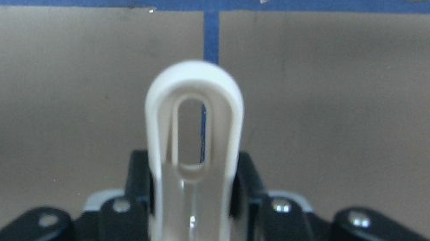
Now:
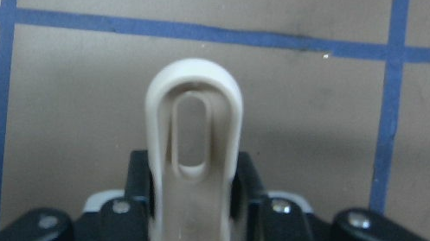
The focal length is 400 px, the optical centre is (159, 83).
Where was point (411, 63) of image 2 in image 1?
[225, 11]
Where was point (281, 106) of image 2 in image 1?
[119, 58]
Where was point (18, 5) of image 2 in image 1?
out of view
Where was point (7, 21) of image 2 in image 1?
out of view
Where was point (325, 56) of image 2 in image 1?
[151, 11]
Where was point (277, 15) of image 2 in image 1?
out of view
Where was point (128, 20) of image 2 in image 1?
out of view
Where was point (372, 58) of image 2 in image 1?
[191, 9]
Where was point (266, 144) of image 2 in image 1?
[110, 91]
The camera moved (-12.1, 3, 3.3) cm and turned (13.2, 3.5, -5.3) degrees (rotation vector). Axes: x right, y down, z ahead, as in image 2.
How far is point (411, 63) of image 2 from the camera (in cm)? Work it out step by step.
Same point in image 1: (225, 11)
Lens distortion: small
Without the rotation = (225, 11) rotated by (-13.2, -3.5, 5.3) degrees = (201, 109)
Shift in x = 201 − 411 = -210 px
Pixels from centre = 201 − 159 = 42 px
Depth = (focal length × move right − pixels from centre × move ahead) / shift = (400 × (-12.1) − 42 × 3.3) / (-210) = (-4840 − 138.6) / (-210) = -4978.6 / (-210) = 23.7 cm
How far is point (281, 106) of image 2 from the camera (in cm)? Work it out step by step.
Same point in image 1: (119, 58)
Lens distortion: small
Without the rotation = (119, 58) rotated by (-13.2, -3.5, 5.3) degrees = (92, 146)
Shift in x = 92 − 281 = -189 px
Pixels from centre = 92 − 159 = -67 px
Depth = (focal length × move right − pixels from centre × move ahead) / shift = (400 × (-12.1) − (-67) × 3.3) / (-189) = (-4840 − (-221.1)) / (-189) = -4618.9 / (-189) = 24.4 cm
